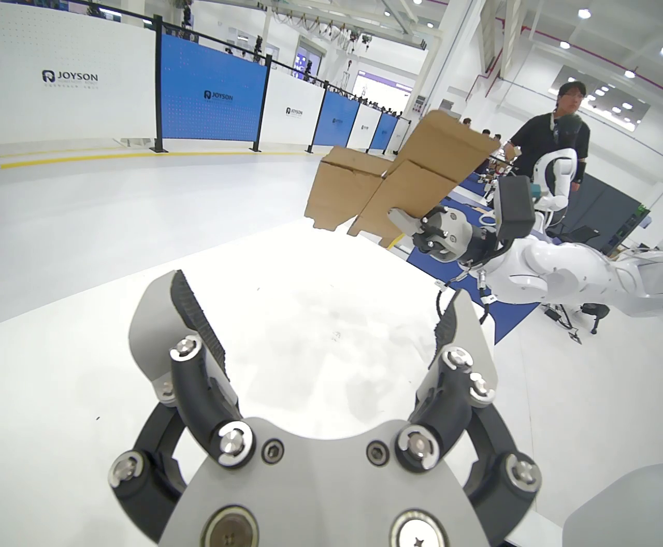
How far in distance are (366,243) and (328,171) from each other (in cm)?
46.0

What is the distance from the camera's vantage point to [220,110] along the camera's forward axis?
281.2cm

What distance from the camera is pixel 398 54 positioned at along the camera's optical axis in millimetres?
5396

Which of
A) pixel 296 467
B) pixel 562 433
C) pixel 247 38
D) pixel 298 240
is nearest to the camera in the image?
pixel 296 467

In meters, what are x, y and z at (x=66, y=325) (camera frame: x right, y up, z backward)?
(-0.329, -0.057, -0.297)

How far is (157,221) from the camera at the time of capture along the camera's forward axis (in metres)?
1.635

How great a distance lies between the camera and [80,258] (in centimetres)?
121.1

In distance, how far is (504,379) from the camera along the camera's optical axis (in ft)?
4.954

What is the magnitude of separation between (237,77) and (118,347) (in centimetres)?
350.8

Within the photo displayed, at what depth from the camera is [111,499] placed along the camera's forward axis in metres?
0.195

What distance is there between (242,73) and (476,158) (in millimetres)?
3564

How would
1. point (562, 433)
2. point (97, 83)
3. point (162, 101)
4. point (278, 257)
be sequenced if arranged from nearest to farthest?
point (278, 257) < point (562, 433) < point (97, 83) < point (162, 101)

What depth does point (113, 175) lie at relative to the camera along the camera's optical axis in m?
1.909

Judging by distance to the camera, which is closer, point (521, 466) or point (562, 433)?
point (521, 466)

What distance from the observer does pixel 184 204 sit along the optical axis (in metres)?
1.896

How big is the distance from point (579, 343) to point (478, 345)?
318.4 cm

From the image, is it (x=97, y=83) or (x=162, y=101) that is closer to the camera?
(x=97, y=83)

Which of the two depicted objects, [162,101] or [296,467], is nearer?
[296,467]

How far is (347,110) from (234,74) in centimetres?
256.1

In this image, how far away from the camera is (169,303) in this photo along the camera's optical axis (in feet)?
0.282

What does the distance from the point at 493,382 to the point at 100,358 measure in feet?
1.269

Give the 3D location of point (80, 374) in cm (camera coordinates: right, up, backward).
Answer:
(-27.6, -10.7, -26.2)

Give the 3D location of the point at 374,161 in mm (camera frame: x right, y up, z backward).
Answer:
(61, 140, -288)
